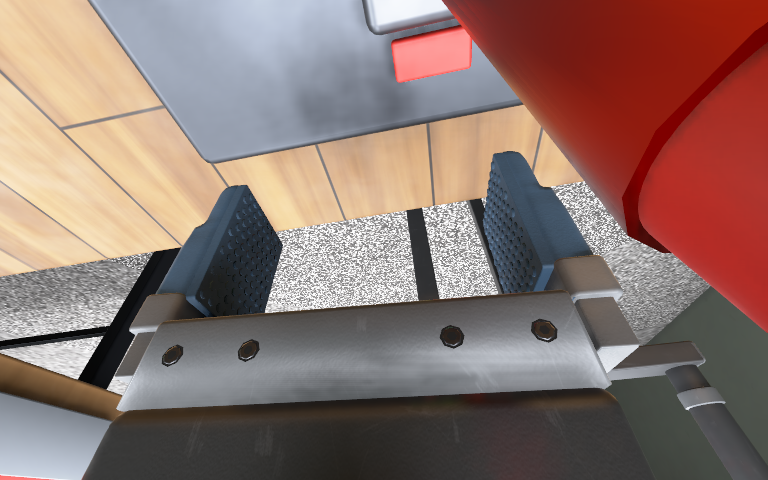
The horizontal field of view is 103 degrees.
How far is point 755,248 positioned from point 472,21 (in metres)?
0.04

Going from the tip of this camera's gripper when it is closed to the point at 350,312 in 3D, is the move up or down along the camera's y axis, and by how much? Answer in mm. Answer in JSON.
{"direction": "down", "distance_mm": 31}

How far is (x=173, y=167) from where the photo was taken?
256mm

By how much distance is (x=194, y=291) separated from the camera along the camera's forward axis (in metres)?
0.09

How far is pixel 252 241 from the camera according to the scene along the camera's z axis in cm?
12.1

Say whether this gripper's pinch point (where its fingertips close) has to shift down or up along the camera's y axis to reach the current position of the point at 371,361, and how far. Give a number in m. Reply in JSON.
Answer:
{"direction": "down", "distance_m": 0.039}

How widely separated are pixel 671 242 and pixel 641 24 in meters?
0.01

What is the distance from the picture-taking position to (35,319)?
190.3 centimetres

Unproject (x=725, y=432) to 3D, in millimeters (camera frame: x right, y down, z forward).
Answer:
(356, 200, 318)

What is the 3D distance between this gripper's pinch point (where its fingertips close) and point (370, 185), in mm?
152

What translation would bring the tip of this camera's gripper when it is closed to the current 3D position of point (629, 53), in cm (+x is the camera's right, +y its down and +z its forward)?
(1.9, 0.4, -11.3)

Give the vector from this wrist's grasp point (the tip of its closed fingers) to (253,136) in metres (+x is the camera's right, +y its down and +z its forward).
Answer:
(-0.079, -0.051, 0.065)

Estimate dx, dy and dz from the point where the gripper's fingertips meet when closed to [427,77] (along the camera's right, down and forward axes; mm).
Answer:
(29, -78, 44)

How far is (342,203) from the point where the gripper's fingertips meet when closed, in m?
0.17

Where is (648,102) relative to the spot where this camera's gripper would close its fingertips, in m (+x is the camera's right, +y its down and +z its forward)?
(0.019, 0.008, -0.114)

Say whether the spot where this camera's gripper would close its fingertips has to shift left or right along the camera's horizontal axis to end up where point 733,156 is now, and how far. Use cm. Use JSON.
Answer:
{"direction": "right", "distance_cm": 2.0}

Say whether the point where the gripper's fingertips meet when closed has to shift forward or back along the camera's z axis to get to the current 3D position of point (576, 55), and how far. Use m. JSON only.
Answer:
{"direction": "back", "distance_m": 0.109}

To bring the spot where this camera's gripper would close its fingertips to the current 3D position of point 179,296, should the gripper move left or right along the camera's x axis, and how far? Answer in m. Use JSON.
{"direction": "left", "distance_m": 0.053}

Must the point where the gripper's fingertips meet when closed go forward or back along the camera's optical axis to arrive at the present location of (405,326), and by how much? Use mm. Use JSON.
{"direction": "back", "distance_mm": 66}
